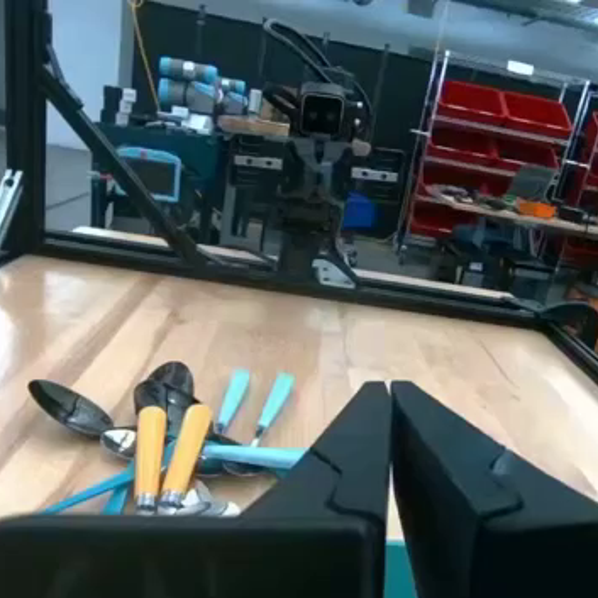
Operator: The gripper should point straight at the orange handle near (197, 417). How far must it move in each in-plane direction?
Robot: 107 mm left; 154 mm down
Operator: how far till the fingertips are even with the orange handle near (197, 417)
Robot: around 244 mm
